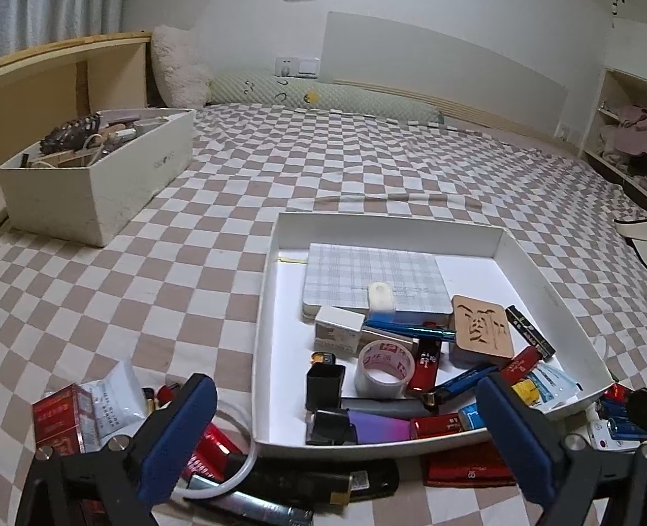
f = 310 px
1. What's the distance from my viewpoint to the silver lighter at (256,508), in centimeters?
I'd say 13.9 cm.
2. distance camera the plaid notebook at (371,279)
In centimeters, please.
31.5 cm from the camera.
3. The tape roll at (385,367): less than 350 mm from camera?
yes
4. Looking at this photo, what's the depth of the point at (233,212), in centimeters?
44.5 cm.
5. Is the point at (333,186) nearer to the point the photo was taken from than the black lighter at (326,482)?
no
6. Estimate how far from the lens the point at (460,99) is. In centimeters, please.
The camera is 112.1 cm from the point at (460,99).
